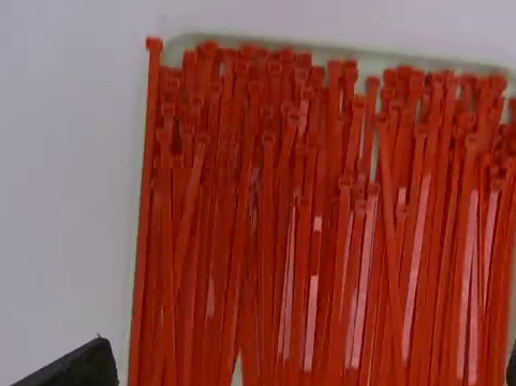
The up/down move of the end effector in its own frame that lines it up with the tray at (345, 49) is 0.04 m up.
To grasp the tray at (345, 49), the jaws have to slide right.
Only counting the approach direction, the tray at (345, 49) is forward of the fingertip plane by 0.23 m.
